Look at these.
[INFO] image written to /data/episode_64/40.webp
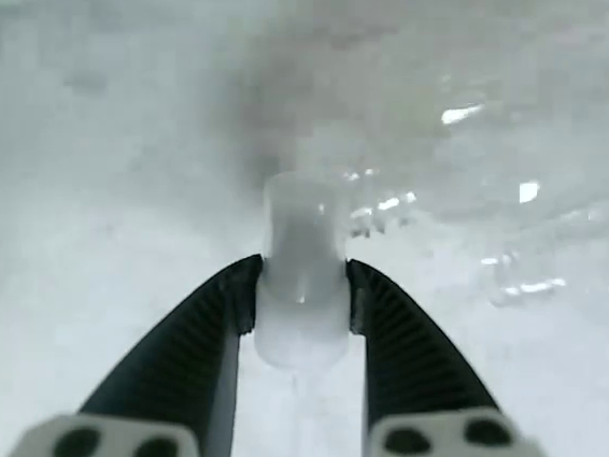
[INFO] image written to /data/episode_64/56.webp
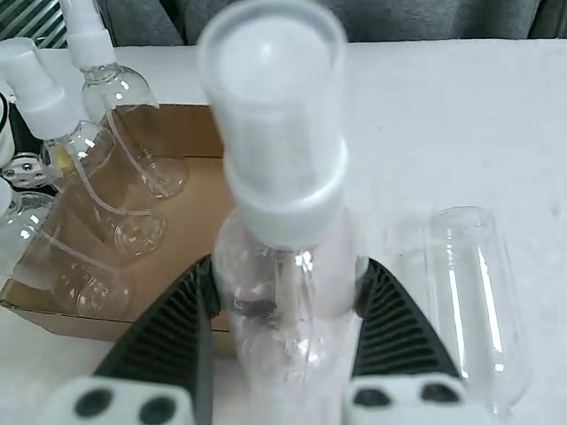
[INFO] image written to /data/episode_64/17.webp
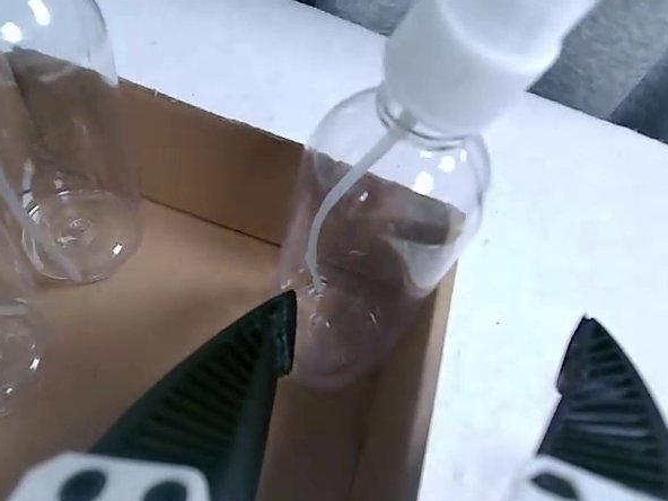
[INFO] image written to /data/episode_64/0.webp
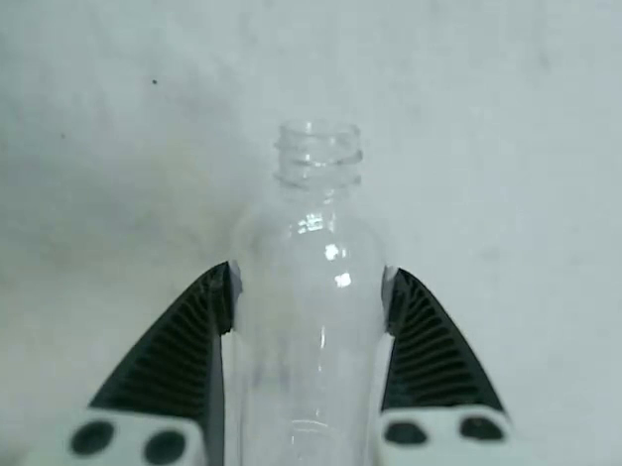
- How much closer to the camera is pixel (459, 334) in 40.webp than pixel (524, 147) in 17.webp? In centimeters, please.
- 10.3 cm.
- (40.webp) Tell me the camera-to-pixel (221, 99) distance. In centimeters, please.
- 14.2 cm.
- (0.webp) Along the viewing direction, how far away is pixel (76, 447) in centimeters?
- 7.0 cm.
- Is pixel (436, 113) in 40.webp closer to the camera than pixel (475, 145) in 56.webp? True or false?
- True.
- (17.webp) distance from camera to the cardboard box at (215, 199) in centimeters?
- 19.3 cm.
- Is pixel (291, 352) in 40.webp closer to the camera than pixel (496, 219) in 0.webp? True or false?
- True.
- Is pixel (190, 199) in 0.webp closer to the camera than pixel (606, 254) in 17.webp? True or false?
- True.
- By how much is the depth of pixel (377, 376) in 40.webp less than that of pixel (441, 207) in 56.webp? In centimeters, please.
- 18.6 cm.
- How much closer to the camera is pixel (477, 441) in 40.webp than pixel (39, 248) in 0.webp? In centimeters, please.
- 8.6 cm.
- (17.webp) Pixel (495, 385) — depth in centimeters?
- 19.3 cm.
